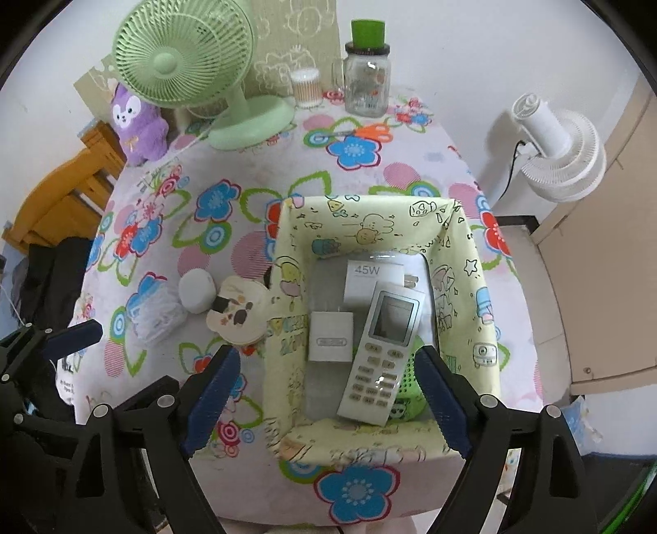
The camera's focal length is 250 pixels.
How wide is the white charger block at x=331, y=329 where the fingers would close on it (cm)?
Just about 3.8 centimetres.
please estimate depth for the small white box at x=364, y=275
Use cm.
Maybe 23.6 centimetres.
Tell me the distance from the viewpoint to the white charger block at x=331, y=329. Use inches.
Roughly 8.7 inches from the viewpoint.
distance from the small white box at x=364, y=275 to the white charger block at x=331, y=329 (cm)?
The distance is about 5.9 centimetres.
